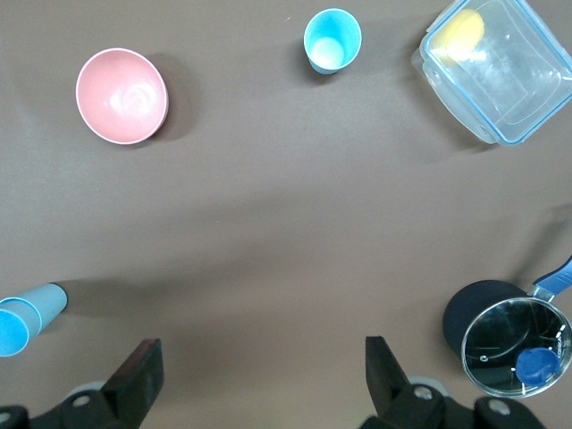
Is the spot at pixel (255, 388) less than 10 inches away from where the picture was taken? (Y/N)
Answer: N
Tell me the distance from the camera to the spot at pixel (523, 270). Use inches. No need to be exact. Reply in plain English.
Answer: 23 inches, roughly.
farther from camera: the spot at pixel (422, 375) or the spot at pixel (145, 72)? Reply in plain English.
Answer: That would be the spot at pixel (422, 375).
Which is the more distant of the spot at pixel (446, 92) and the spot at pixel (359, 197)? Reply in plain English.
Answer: The spot at pixel (359, 197) sits farther back.
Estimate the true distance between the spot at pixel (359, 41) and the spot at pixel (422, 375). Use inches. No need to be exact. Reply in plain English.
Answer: My estimate is 23 inches.
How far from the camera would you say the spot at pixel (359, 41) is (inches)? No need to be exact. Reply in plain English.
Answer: I'd estimate 18 inches.
